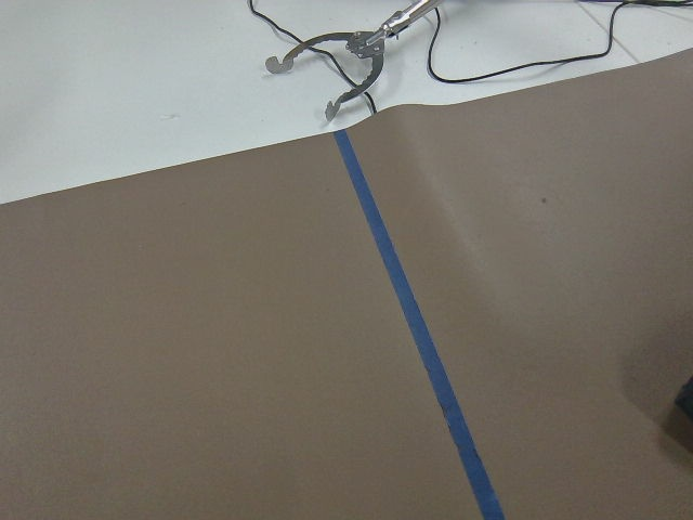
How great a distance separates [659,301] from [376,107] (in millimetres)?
371

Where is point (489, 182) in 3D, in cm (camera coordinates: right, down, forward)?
(10.5, -5.9, 37.0)

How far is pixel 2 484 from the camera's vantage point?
0.878 feet

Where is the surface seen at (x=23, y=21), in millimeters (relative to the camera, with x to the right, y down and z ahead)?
(-460, -344, 710)

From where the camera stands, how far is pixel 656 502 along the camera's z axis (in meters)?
0.249

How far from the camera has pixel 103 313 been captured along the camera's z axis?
32.4 cm

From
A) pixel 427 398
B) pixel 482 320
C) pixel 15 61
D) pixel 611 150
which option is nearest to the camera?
pixel 427 398

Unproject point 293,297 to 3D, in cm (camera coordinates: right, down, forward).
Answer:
(-3.4, 2.2, 32.4)

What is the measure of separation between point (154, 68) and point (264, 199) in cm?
37.8

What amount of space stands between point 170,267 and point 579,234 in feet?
0.911

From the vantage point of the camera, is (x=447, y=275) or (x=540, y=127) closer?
(x=447, y=275)

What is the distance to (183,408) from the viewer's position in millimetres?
287

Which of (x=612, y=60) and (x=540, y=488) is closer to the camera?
(x=540, y=488)

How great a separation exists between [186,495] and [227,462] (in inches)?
1.01

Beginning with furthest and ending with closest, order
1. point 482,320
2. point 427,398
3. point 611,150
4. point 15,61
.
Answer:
point 15,61 → point 611,150 → point 482,320 → point 427,398

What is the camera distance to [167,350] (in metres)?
0.307

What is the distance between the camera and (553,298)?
31.4 centimetres

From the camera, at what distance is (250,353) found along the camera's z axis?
0.304 metres

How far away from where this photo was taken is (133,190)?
0.381 m

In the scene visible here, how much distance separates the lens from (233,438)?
0.276 meters

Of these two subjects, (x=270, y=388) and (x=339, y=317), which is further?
(x=339, y=317)

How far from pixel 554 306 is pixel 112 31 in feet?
2.220

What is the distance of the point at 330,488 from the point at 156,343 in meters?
0.137
